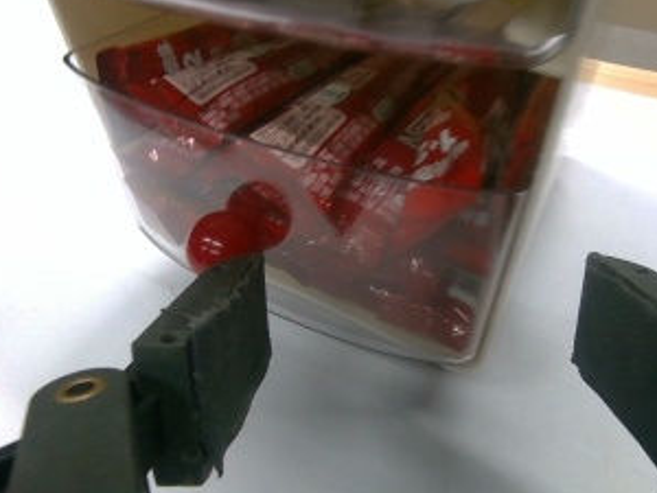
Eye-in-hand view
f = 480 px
Depth to pixel (390,266), please. Approximately 4.7 inches
What's the straight distance from pixel (318,430) over to pixel (390,266)? Approximately 2.2 inches
Depth of pixel (552,250) from the viewer? Approximately 7.3 inches
What's the depth to pixel (318,430)? Approximately 5.5 inches
Which one is deeper in the image, pixel (467,472) or pixel (112,349)? Pixel (112,349)
I'd like the distance from the camera to pixel (533,434). Approximately 5.3 inches
